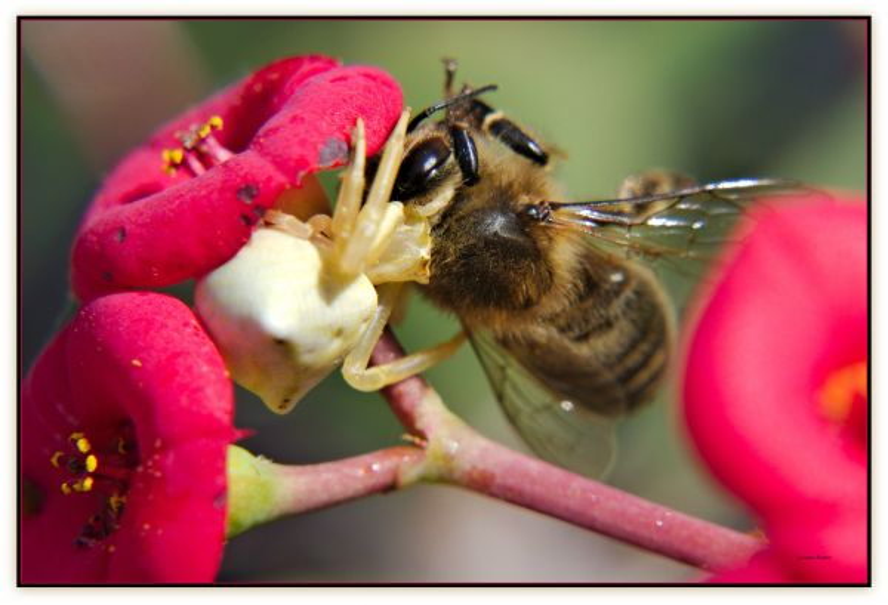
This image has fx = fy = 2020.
[INFO] Distance (the out-of-focus red flower at (791,388), the plant stem at (551,482)): 8 mm
[INFO] camera depth of the honey bee: 67 mm
